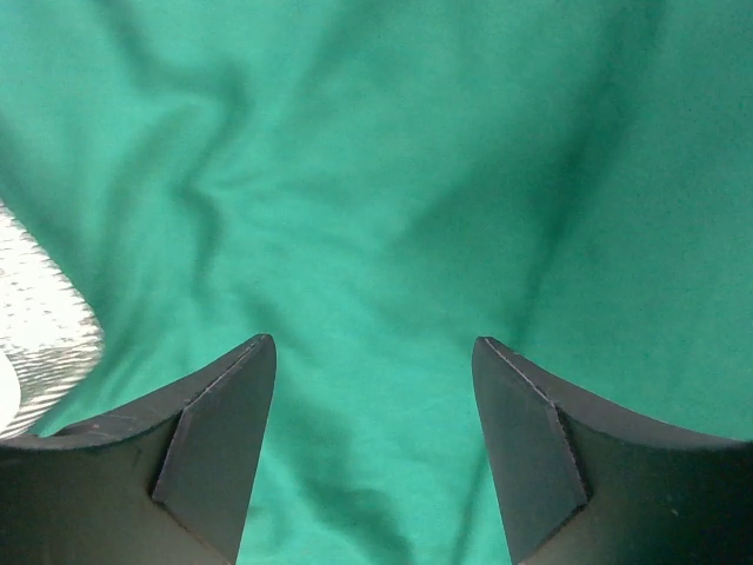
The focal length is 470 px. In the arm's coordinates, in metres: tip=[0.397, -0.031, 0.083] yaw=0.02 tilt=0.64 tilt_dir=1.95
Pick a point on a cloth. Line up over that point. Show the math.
Cloth: pixel (382, 183)
Where the gripper would land: (407, 278)
Error right in the image ≈ -0.012 m
Error up in the image ≈ 0.044 m
Image right, in the arm's axes = (cos(yaw), sin(yaw)) = (cos(0.02), sin(0.02)) = (1.000, 0.020)
Image up, in the arm's axes = (-sin(yaw), cos(yaw)) = (-0.020, 1.000)
Move = error right · image right + error up · image up = -0.012 · (1.000, 0.020) + 0.044 · (-0.020, 1.000) = (-0.013, 0.044) m
Target = tip + move = (0.397, -0.031) + (-0.013, 0.044) = (0.384, 0.013) m
Distance to move = √((-0.013)² + 0.044²) = 0.046 m
Already lined up (within 0.02 m)? 0.046 ≥ 0.02, so no
